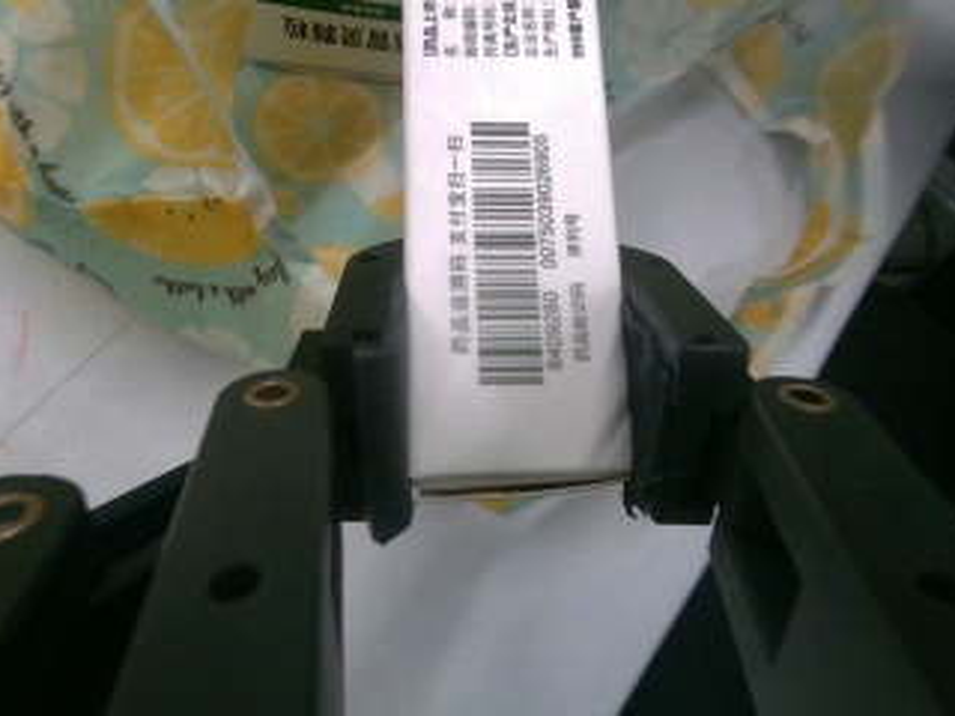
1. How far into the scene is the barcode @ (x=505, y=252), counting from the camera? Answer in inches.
I'd say 3.1 in.
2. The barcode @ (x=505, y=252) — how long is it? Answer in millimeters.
Approximately 34 mm.
